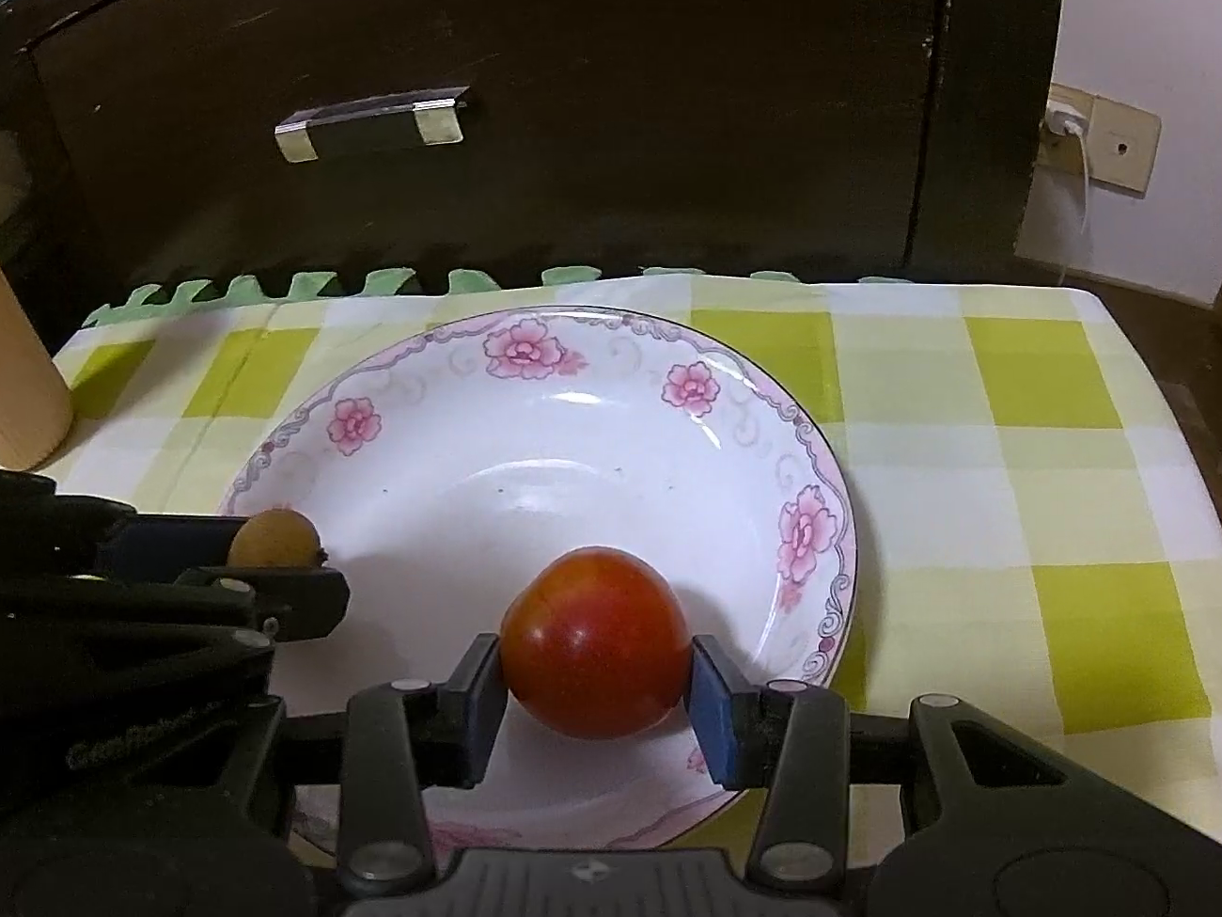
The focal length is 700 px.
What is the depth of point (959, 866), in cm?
5.1
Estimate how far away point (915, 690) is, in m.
0.169
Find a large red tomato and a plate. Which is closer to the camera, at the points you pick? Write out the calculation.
Large red tomato: at (596, 633), depth ≈ 12.6 cm
Plate: at (487, 446), depth ≈ 23.3 cm
Depths: 12.6 < 23.3
Closer to the camera: large red tomato
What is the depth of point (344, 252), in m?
0.327
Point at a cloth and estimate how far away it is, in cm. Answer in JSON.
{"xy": [1045, 561], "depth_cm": 18.4}
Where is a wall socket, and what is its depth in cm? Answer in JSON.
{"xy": [1124, 132], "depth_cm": 47.2}
